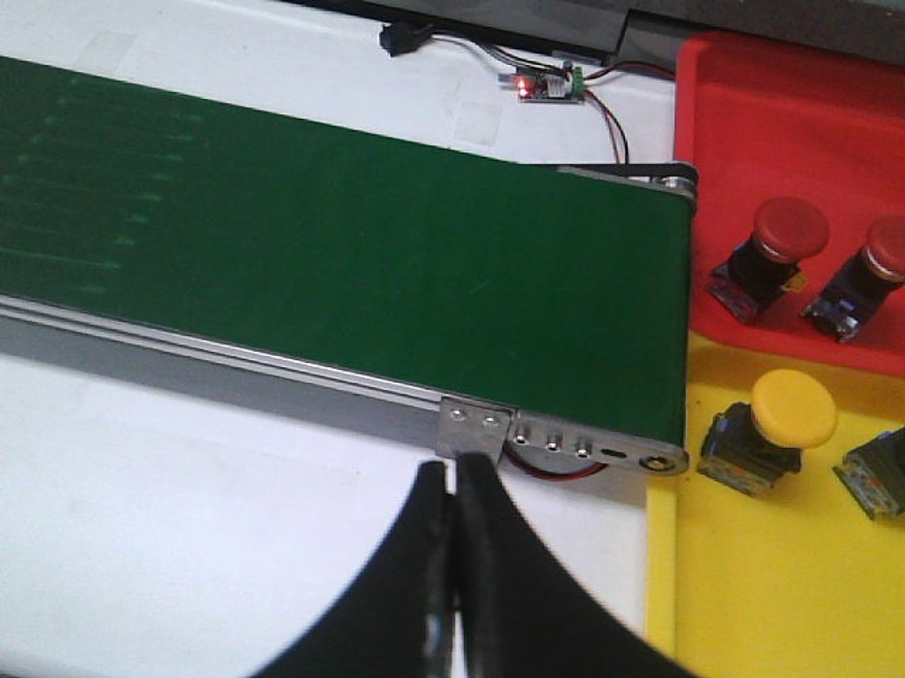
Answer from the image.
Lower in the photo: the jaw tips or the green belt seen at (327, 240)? the jaw tips
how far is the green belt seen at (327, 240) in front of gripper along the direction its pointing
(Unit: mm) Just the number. 246
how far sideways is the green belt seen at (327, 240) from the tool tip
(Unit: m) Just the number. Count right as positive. -0.066
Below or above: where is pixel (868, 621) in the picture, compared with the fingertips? below
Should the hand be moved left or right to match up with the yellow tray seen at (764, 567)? right
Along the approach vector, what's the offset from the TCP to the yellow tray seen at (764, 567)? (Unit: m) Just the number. 0.188
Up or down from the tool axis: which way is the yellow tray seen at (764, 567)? down
